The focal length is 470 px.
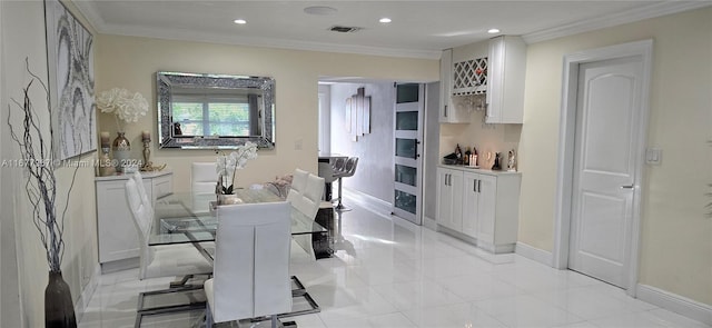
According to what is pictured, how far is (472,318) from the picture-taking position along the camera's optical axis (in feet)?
10.9

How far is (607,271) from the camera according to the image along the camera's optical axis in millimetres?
4141

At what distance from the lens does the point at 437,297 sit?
3736 mm

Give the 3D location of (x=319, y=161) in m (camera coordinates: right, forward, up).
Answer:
(-0.51, 6.57, 0.03)

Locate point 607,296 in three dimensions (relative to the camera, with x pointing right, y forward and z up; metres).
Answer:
(2.07, 3.83, -1.09)

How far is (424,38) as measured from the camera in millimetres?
5016

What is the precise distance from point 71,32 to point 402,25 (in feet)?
8.78

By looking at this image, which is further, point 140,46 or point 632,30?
point 140,46

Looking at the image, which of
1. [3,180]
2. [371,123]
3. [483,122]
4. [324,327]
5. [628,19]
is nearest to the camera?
[3,180]

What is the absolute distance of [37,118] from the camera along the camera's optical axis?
96.5 inches

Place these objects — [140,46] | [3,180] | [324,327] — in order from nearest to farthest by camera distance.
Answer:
[3,180], [324,327], [140,46]

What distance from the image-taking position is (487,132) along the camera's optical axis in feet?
18.1

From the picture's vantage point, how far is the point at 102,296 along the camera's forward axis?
367 cm

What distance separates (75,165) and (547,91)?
13.8ft

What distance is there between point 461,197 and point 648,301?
2.22m

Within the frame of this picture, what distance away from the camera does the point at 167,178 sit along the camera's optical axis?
466cm

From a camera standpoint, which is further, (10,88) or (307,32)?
(307,32)

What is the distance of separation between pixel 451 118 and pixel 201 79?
2927 millimetres

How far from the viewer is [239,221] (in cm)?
236

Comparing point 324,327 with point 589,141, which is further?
point 589,141

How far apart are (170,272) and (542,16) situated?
355cm

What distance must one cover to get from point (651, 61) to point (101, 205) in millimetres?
4693

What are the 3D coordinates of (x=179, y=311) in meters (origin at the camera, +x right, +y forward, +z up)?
(-1.27, 3.36, -1.07)
